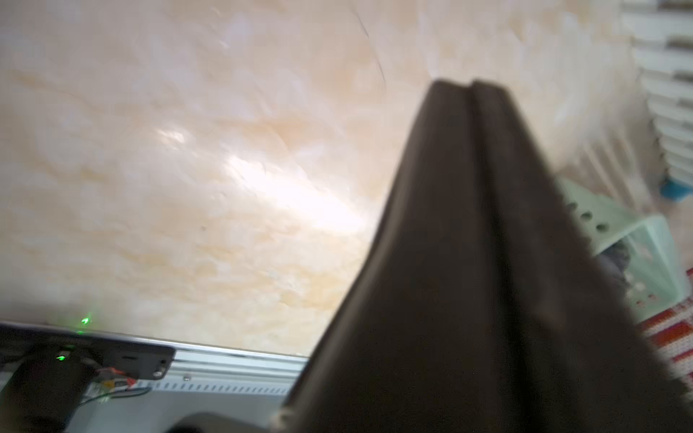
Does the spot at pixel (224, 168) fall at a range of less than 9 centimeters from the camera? No.
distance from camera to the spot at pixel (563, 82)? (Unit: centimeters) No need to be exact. It's roughly 27 centimeters from the lens.
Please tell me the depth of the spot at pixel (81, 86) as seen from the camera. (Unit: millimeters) The spot at pixel (81, 86) sits about 166 millimeters away.
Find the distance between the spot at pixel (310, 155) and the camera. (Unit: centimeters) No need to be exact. Estimated at 23 centimeters.
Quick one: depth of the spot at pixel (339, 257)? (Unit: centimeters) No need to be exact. Close to 29 centimeters.
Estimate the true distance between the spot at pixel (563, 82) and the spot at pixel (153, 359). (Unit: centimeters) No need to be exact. It comes to 57 centimeters.
